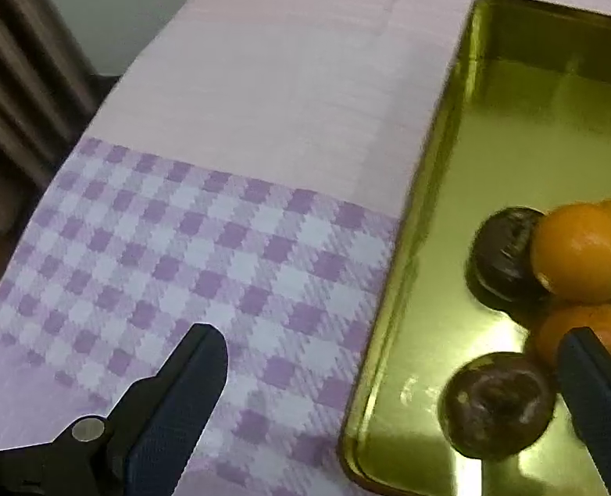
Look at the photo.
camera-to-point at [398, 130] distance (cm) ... 24
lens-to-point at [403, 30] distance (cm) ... 27
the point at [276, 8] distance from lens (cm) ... 30
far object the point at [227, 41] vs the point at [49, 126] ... point at [49, 126]
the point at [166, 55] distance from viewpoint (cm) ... 30
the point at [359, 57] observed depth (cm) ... 27
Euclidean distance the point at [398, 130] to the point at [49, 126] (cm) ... 95
